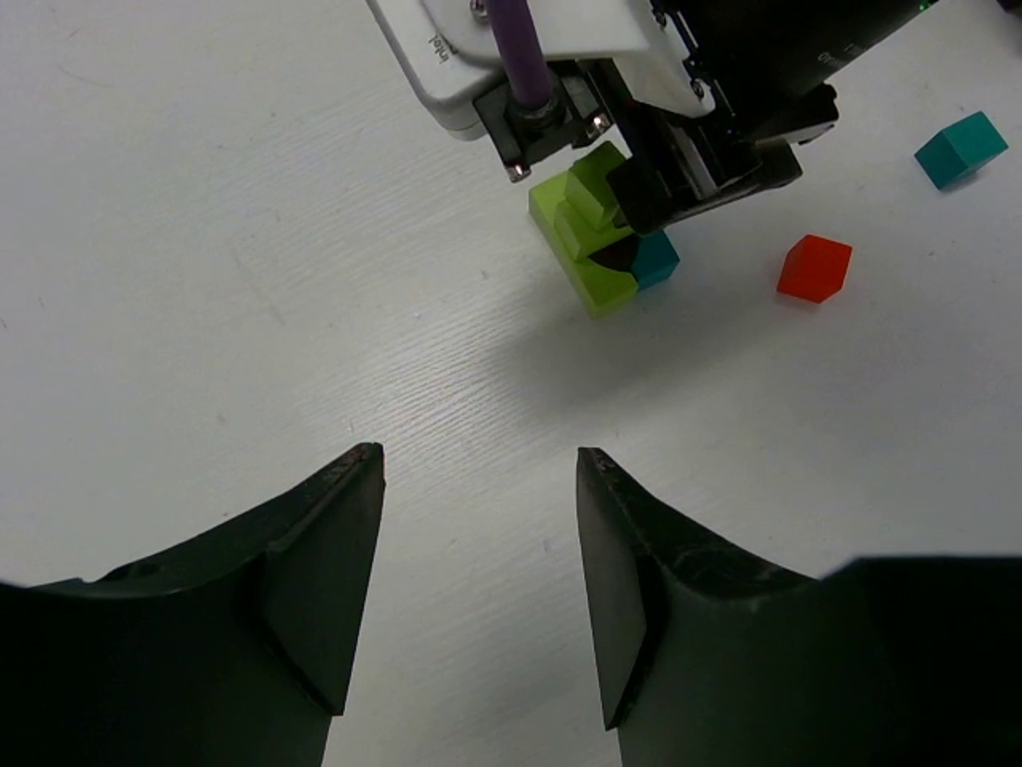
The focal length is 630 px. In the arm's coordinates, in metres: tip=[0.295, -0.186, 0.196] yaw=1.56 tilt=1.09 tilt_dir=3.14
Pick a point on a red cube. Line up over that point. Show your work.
Red cube: at (818, 262)
Going straight down, the gripper lands at: (495, 494)
Offset right in the picture ≈ 0.165 m
Offset up in the picture ≈ 0.116 m
Picture right, in the arm's axes = (cos(yaw), sin(yaw)) = (cos(1.56), sin(1.56)) = (0.011, 1.000)
Picture up, in the arm's axes = (-sin(yaw), cos(yaw)) = (-1.000, 0.011)
Move = offset right × picture right + offset up × picture up = 0.165 × (0.011, 1.000) + 0.116 × (-1.000, 0.011) = (-0.114, 0.166) m
New position = tip + move = (0.295, -0.186) + (-0.114, 0.166) = (0.181, -0.020) m
Length of the move = √((-0.114)² + 0.166²) = 0.201 m
Lined up to begin with (within 0.02 m)? 0.201 ≥ 0.02, so no
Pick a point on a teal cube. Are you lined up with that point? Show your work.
Teal cube: at (966, 144)
Going straight down, the gripper lands at: (495, 494)
Offset right in the picture ≈ 0.248 m
Offset up in the picture ≈ 0.181 m
Picture right, in the arm's axes = (cos(yaw), sin(yaw)) = (cos(1.56), sin(1.56)) = (0.011, 1.000)
Picture up, in the arm's axes = (-sin(yaw), cos(yaw)) = (-1.000, 0.011)
Move = offset right × picture right + offset up × picture up = 0.248 × (0.011, 1.000) + 0.181 × (-1.000, 0.011) = (-0.178, 0.250) m
New position = tip + move = (0.295, -0.186) + (-0.178, 0.250) = (0.117, 0.064) m
Length of the move = √((-0.178)² + 0.250²) = 0.307 m
Lined up (within 0.02 m)? 0.307 ≥ 0.02, so no
